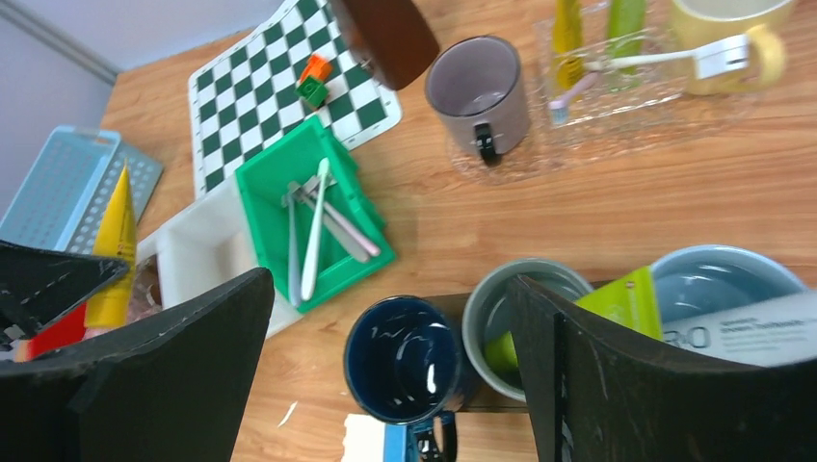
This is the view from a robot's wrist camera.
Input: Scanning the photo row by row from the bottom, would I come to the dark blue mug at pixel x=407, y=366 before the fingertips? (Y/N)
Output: Y.
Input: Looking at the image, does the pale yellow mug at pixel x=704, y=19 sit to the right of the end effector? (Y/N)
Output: Y.
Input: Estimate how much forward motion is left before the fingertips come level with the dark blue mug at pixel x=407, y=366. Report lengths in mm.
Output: 55 millimeters.
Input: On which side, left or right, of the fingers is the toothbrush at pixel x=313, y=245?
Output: Left.
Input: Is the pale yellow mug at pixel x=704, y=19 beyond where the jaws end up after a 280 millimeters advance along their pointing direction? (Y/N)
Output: N.
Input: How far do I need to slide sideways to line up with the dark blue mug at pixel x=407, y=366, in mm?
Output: 8 millimeters to the right.
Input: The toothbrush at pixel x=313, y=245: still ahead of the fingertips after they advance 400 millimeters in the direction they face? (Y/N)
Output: N.
